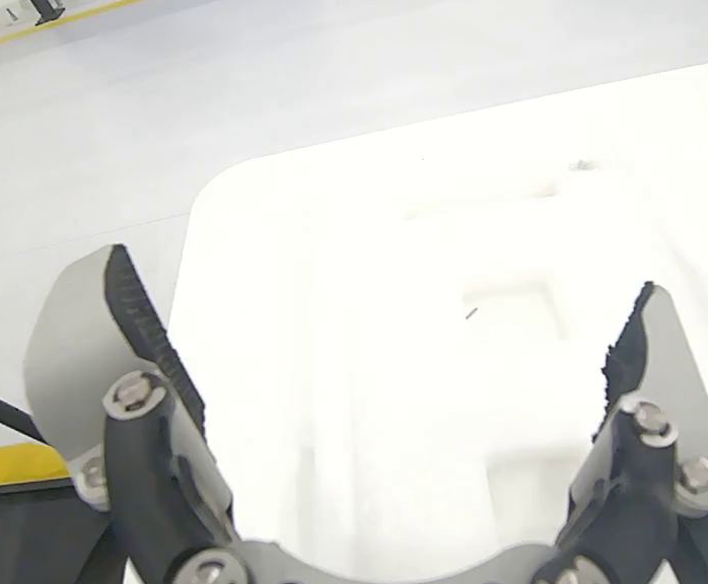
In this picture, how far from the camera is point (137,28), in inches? 88.5 inches
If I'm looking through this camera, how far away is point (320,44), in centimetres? 177.5 centimetres
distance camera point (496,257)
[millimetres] 251 millimetres
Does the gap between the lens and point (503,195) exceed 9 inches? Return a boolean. true
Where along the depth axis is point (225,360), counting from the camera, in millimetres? 292 millimetres
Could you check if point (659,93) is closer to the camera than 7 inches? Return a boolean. false
